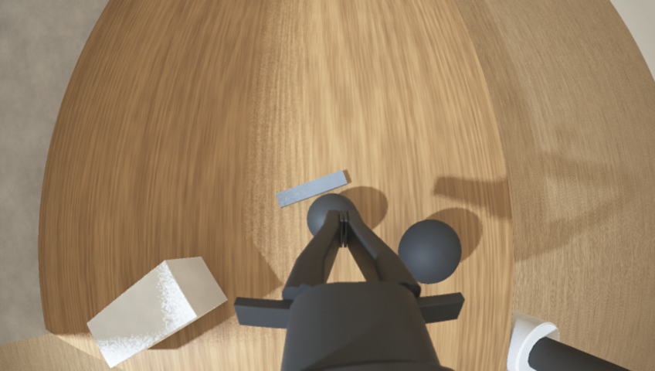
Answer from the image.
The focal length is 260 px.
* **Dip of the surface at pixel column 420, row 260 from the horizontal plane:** 38 degrees
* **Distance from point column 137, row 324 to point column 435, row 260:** 0.30 m
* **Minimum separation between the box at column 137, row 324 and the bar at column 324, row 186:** 0.11 m
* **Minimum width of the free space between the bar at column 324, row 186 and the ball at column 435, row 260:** 0.08 m
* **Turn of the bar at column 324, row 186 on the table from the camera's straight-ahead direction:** 73 degrees
